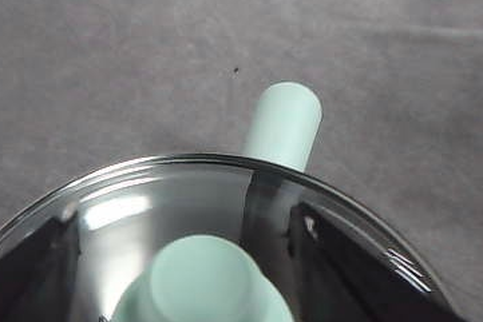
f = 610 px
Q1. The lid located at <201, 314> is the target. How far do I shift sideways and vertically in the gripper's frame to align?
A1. Right 3 millimeters / down 29 millimeters.

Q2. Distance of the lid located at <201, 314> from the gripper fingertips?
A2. 30 millimeters.

